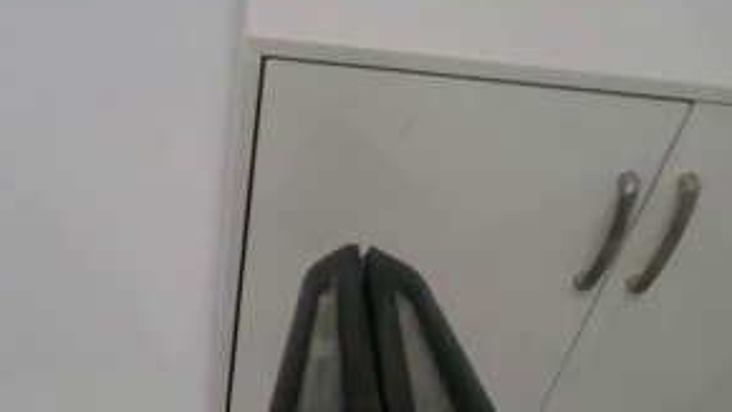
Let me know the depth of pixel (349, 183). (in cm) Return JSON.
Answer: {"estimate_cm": 50.6}
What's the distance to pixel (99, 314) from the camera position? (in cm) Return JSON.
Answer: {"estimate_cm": 94.7}
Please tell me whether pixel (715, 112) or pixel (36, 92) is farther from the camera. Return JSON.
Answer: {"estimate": "pixel (36, 92)"}
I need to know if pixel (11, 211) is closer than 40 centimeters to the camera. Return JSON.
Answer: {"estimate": false}
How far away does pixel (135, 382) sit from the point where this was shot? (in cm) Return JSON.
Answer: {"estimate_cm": 102.0}
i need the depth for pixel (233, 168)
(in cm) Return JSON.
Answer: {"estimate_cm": 47.1}
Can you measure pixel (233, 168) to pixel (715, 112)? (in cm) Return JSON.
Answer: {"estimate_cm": 28.5}
